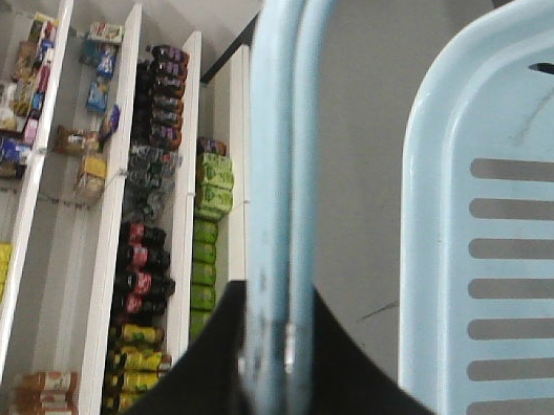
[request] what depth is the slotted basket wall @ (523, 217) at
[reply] roughly 0.244 metres
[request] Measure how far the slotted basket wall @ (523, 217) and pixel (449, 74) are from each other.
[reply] roughly 0.083 metres
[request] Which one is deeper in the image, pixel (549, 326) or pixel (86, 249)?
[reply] pixel (86, 249)
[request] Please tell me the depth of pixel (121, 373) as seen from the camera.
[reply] roughly 1.513 metres
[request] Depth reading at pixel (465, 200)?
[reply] roughly 0.227 metres
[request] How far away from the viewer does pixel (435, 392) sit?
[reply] roughly 0.223 metres
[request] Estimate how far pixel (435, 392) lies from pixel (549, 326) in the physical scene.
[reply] roughly 0.071 metres
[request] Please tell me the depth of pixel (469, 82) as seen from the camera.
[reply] roughly 0.203 metres
